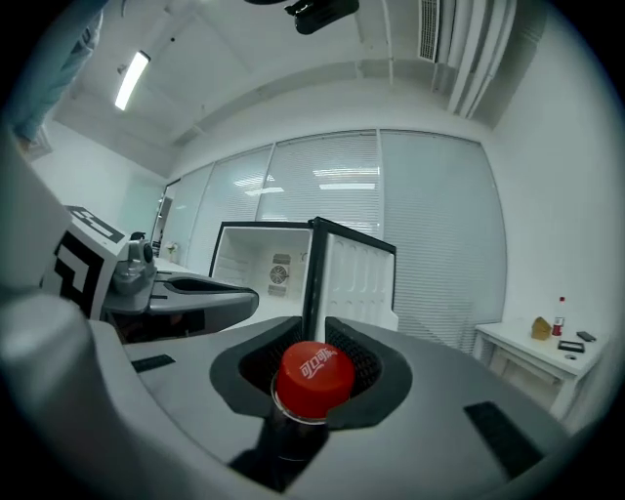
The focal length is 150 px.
Prompt: Check which of the spot at pixel (395, 136) and the spot at pixel (349, 110) is farther from the camera. Format: JSON
Response: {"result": "spot at pixel (349, 110)"}

Prompt: What's the camera's distance to the spot at pixel (285, 169), in cm? Format: JSON
Response: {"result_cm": 134}

Prompt: The spot at pixel (285, 169) is how far from the spot at pixel (220, 259), in cm? Format: JSON
Response: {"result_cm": 113}

